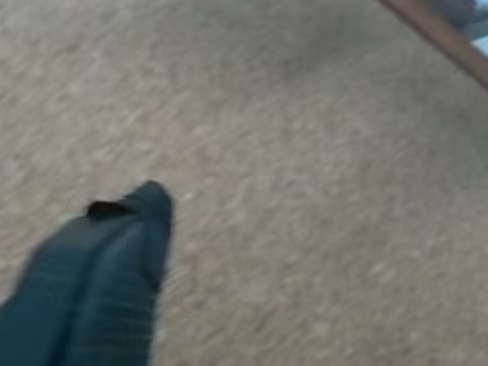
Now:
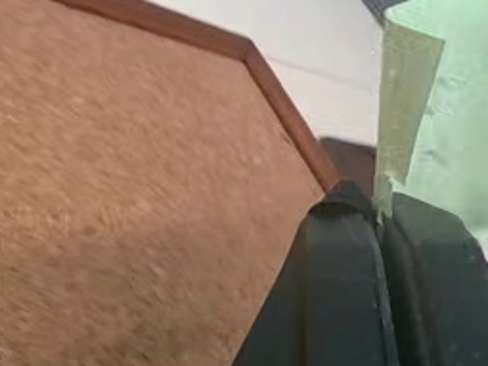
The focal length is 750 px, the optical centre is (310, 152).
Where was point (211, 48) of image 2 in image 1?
out of view
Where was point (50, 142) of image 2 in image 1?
out of view
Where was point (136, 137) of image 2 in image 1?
out of view
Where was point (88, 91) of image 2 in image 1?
out of view
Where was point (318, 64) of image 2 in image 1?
out of view
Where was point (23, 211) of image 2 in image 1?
out of view
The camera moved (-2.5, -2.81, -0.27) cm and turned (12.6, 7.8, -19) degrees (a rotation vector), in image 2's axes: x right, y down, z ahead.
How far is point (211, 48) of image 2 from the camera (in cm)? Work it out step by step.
Match in image 1: out of view, so can't triangulate
Depth ≈ 31.8 cm
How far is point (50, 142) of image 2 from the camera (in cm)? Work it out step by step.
Match in image 1: out of view, so can't triangulate
Depth ≈ 19.7 cm
